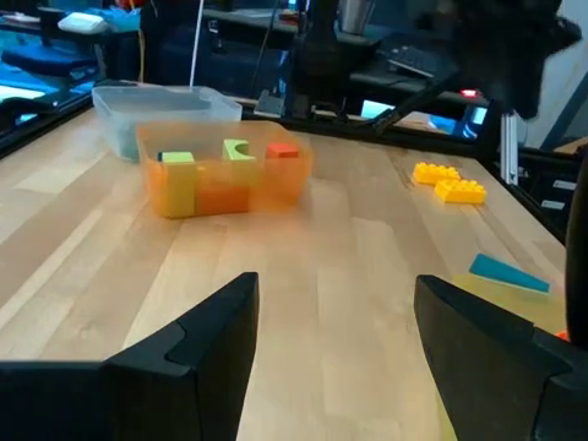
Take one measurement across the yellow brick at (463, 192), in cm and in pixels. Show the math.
Actual span ~ 7.1 cm
Edges: (435, 192), (485, 192)
Span in the image = 485 - 435 = 50 px
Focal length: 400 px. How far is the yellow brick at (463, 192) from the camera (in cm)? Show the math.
Depth = focal length * actual span / span in the image = 400 * 7.1 / 50 = 56.8 cm
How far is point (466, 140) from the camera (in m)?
0.77
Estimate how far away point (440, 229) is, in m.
0.49
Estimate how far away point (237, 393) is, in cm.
8.3
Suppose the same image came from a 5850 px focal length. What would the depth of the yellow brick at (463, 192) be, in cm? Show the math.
Depth = focal length * actual span / span in the image = 5850 * 7.1 / 50 = 830.7 cm
